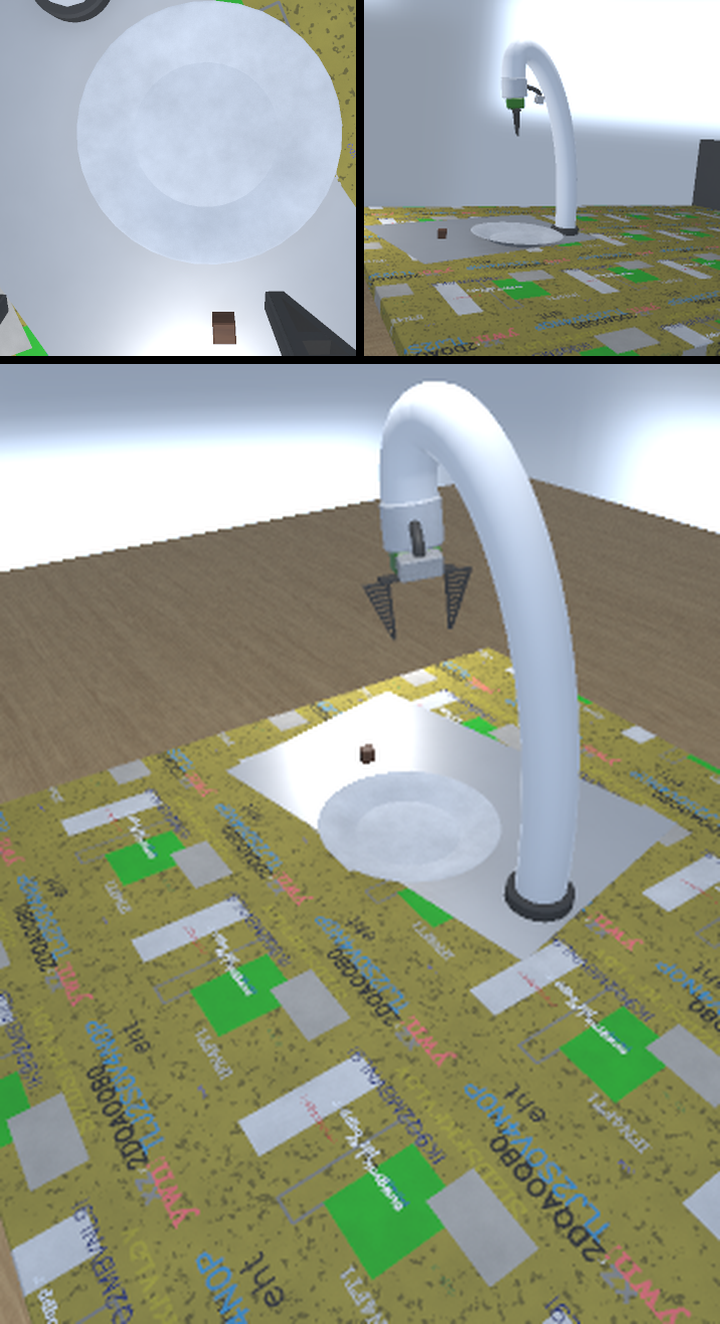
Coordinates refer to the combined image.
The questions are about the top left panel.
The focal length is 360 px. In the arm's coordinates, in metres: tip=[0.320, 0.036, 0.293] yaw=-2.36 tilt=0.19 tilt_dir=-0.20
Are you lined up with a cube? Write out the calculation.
Cube: at (223, 328)
Spot straight below the gripper: (191, 157)
Error right in the image ≈ 0.033 m
Error up in the image ≈ -0.178 m
Image right, in the arm's axes = (cos(yaw), sin(yaw)) = (cos(-2.36), sin(-2.36)) = (-0.710, -0.704)
Image up, in the arm's axes = (-sin(yaw), cos(yaw)) = (0.704, -0.710)
Move = error right × image right + error up × image up = 0.033 × (-0.710, -0.704) + (-0.178) × (0.704, -0.710) = (-0.149, 0.103) m
New position = tip + move = (0.320, 0.036) + (-0.149, 0.103) = (0.171, 0.139) m
Length of the move = √((-0.149)² + 0.103²) = 0.181 m
Lined up (within 0.02 m)? 0.181 ≥ 0.02, so no
